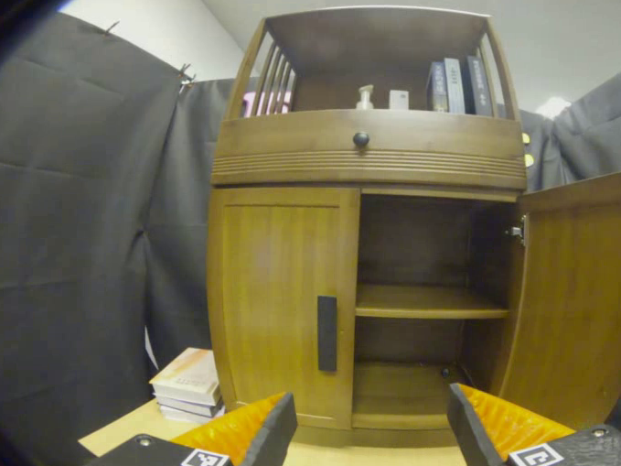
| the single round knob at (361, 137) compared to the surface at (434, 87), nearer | the single round knob at (361, 137) |
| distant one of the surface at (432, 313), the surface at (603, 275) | the surface at (432, 313) |
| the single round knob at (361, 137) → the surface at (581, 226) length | 39 cm |
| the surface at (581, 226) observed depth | 25 cm |
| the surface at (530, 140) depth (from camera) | 112 cm |
